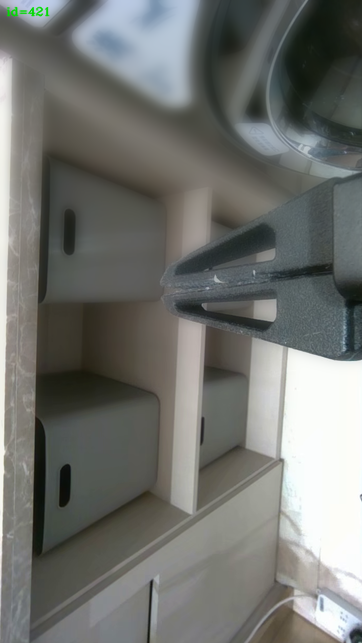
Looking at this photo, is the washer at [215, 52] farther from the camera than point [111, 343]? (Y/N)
N.

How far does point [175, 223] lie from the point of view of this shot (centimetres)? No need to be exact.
76

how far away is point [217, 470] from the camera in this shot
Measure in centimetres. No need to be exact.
93

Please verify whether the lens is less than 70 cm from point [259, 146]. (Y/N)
Y.

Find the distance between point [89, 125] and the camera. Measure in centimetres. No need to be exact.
47

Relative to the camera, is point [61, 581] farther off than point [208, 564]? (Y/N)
N.

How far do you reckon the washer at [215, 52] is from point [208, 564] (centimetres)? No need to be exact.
93

